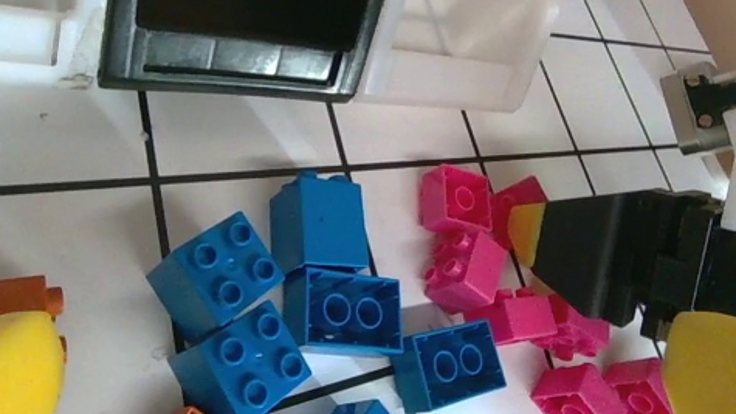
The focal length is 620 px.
**I want to know how far the blue lego located at [247, 365] is from the camera.
1: 5.7 cm
2: 3.0 cm
3: 21.1 cm
4: 11.0 cm**
3

**I want to know how far the pink brick located at [574, 396] is from the camera.
1: 30.9 cm
2: 59.5 cm**
1

**I want to know how far the blue brick located at [222, 270] is from the camera.
1: 37.2 cm
2: 22.1 cm**
2

**Quick one: lateral offset from the jaws to the blue lego located at [247, 365]?
1: right 3.8 cm
2: left 3.8 cm**
2

